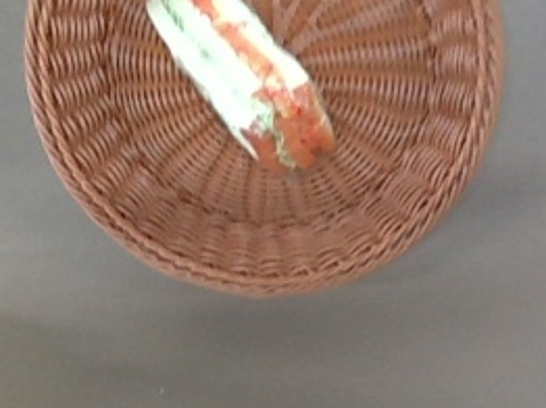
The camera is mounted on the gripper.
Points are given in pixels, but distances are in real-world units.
dist the spot at <59, 346> to the spot at <524, 236>	0.356 m.
the spot at <167, 313> depth	0.610 m.
closest between the spot at <482, 61> and the spot at <472, 317>	The spot at <482, 61>.
line length the spot at <88, 394> to the spot at <307, 80>	0.331 m.
range the spot at <167, 313> to the spot at <472, 317>	0.226 m.
